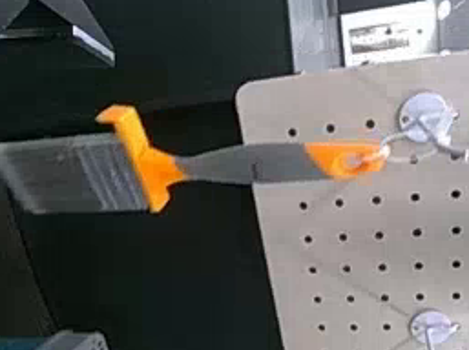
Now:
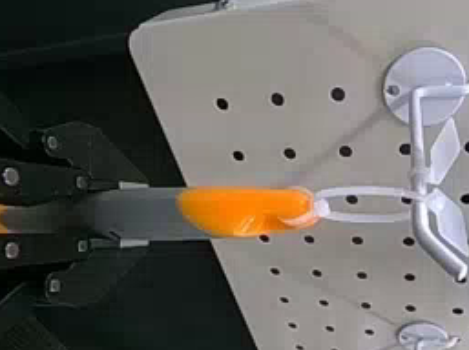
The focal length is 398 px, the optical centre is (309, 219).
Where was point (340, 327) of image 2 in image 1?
[362, 324]
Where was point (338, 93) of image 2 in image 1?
[370, 123]
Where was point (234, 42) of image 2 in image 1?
[307, 92]
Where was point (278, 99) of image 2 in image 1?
[330, 128]
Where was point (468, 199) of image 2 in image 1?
[456, 194]
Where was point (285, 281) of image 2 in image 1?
[320, 279]
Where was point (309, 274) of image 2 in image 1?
[340, 270]
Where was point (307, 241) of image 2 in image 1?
[341, 239]
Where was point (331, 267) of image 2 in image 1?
[358, 261]
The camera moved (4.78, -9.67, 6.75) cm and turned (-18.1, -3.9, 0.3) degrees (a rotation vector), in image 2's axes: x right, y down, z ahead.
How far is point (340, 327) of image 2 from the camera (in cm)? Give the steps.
Match in image 1: (362, 324)
Lens distortion: small
Corrected for the turn = (362, 324) rotated by (18.1, 3.9, -0.3) degrees = (388, 196)
Parallax in y = 196 - 327 = -131 px
Pixels from centre = 196 - 219 = -23 px
Depth = (focal length * move down - pixels from centre * move ahead) / parallax = (398 * (-9.67) - (-23) * 6.75) / (-131) = (-3848.66 - (-155.25)) / (-131) = -3693.41 / (-131) = 28.2 cm
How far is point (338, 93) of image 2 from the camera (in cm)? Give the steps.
Match in image 1: (370, 123)
Lens distortion: small
Corrected for the turn = (370, 123) rotated by (18.1, 3.9, -0.3) degrees = (408, -30)
Parallax in y = -30 - 93 = -123 px
Pixels from centre = -30 - 219 = -249 px
Depth = (focal length * move down - pixels from centre * move ahead) / parallax = (398 * (-9.67) - (-249) * 6.75) / (-123) = (-3848.66 - (-1680.75)) / (-123) = -2167.91 / (-123) = 17.6 cm
